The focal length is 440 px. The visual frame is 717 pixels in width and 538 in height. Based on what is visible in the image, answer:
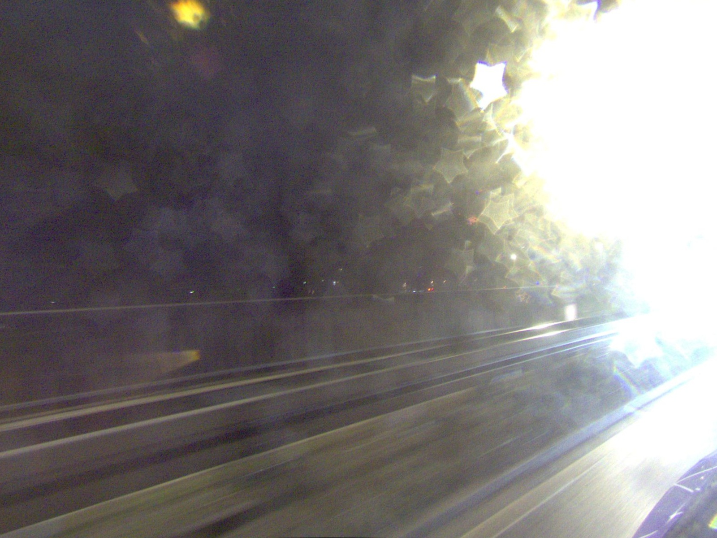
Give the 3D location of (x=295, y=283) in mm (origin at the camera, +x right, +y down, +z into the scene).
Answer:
(-2463, 534, 17390)

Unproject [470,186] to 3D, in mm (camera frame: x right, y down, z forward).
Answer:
(2557, -1817, 10331)

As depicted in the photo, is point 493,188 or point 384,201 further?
point 384,201

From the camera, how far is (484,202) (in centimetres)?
1024

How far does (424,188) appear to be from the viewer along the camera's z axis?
601 inches

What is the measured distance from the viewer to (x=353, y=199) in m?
15.1

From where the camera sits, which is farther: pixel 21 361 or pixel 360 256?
pixel 21 361

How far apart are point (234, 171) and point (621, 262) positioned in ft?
187

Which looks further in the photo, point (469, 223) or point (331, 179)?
point (331, 179)

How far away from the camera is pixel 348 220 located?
16.2m

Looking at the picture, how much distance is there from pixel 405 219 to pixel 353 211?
1.81 m

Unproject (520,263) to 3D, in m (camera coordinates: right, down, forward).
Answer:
(4.63, -0.16, 13.06)

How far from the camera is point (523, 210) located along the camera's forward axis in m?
10.5

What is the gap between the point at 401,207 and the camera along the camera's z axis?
1458 centimetres

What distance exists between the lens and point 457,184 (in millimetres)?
10054

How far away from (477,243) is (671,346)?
5.04 metres

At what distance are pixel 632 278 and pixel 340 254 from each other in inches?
1564

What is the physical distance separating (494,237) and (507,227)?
93cm

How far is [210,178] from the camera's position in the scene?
76641 mm

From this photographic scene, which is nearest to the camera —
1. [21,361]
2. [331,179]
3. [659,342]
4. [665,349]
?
[665,349]

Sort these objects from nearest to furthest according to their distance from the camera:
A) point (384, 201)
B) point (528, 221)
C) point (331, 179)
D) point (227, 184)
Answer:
point (528, 221)
point (331, 179)
point (384, 201)
point (227, 184)

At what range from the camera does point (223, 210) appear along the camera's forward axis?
135 ft

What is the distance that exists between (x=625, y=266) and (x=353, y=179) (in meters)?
40.1
